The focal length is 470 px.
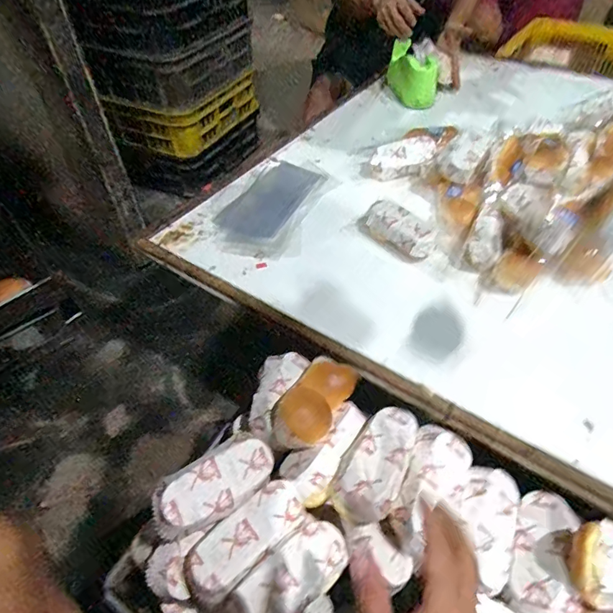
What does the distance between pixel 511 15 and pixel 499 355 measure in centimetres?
140.4

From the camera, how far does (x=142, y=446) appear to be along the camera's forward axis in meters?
0.906

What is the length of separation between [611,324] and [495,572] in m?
0.416

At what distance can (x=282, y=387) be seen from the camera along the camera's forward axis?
0.626 meters

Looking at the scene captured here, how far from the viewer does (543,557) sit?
511 millimetres

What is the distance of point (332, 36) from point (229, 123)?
0.379m

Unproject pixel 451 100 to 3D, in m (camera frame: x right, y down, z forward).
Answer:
(0.385, -0.549, 1.244)

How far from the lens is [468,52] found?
1.315m

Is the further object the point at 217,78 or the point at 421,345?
the point at 217,78

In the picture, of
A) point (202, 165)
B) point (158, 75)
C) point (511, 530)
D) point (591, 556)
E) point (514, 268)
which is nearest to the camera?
point (591, 556)

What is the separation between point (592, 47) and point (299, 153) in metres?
1.201

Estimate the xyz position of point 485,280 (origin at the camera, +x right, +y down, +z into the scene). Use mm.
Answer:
(290, -43, 758)

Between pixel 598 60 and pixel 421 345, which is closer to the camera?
pixel 421 345

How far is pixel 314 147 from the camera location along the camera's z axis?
1057 millimetres

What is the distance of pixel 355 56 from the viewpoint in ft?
4.256

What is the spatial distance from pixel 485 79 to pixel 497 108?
103mm

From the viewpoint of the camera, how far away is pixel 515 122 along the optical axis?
3.981ft

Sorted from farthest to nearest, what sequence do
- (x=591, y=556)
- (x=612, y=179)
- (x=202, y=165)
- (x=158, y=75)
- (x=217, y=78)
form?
(x=202, y=165) > (x=217, y=78) > (x=158, y=75) > (x=612, y=179) > (x=591, y=556)

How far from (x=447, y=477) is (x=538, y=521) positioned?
119 millimetres

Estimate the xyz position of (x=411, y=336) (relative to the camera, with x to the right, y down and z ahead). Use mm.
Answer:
(159, 46, 708)

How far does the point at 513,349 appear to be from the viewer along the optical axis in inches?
26.77

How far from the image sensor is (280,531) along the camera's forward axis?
1.698 ft

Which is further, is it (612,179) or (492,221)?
(612,179)
